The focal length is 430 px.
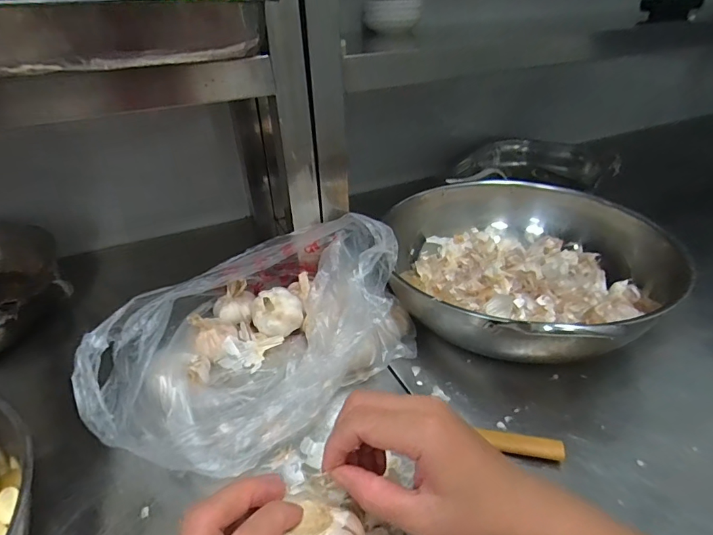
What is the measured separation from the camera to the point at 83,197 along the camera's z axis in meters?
1.006

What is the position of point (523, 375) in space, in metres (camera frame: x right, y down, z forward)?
(0.191, 0.123, 0.490)

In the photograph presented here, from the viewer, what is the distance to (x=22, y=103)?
88.9 cm

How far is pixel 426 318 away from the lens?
1.646 ft

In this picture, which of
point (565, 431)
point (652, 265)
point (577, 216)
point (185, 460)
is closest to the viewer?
point (185, 460)

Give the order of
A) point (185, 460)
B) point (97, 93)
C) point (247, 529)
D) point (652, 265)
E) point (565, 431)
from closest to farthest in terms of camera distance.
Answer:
point (247, 529), point (185, 460), point (565, 431), point (652, 265), point (97, 93)

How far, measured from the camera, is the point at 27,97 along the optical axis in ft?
2.914

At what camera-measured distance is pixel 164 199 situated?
1.087 metres

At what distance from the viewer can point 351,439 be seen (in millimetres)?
249

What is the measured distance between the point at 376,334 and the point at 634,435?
0.262 meters

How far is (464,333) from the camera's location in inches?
18.52

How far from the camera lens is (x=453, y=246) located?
2.064ft

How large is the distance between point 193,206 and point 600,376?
979 mm

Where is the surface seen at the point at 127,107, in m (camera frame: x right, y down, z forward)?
(-0.527, -0.369, 0.988)

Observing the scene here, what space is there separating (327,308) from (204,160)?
797 mm

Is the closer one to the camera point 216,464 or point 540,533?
point 540,533

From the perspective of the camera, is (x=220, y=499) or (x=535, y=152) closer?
(x=220, y=499)

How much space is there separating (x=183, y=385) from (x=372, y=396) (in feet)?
0.756

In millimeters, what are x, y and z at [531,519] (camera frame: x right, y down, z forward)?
(99, 142, 241)

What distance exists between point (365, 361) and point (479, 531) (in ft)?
0.757

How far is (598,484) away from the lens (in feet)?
1.206

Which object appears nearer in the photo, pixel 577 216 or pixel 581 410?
pixel 581 410

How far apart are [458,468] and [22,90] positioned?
1.087 metres
